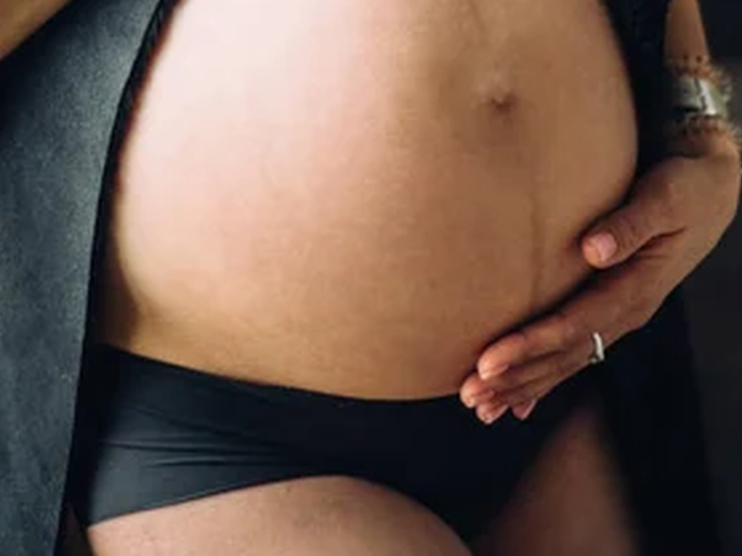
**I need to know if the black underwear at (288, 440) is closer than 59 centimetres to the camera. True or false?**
False

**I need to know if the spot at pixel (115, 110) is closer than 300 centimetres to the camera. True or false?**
True

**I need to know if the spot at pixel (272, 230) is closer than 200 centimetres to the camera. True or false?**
True

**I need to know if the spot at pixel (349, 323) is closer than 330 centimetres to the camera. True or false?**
True

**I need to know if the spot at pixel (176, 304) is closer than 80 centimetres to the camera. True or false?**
False

